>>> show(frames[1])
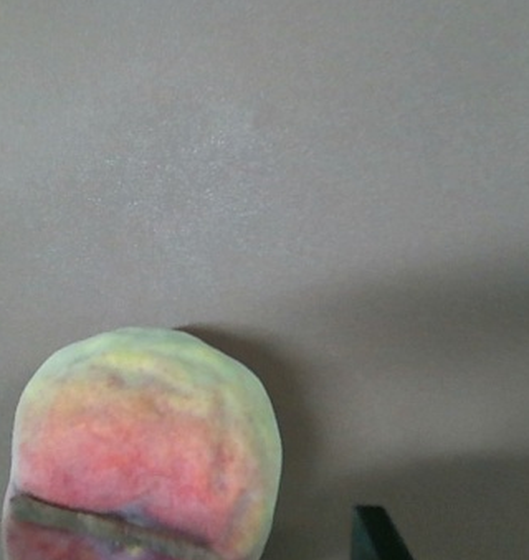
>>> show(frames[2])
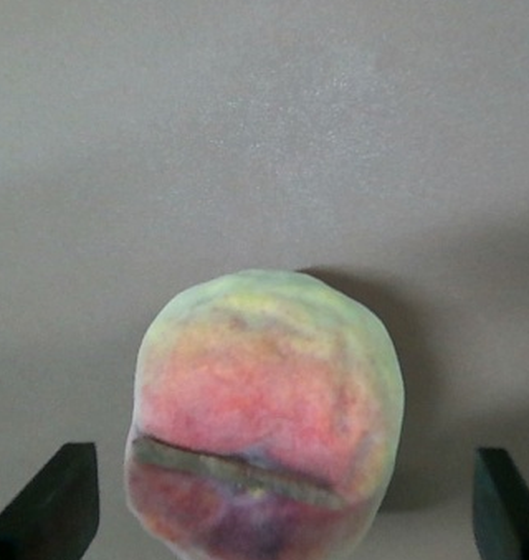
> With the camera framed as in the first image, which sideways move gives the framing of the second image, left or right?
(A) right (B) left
(B) left
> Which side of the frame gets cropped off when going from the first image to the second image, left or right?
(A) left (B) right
(B) right
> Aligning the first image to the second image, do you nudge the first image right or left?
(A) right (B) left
(A) right
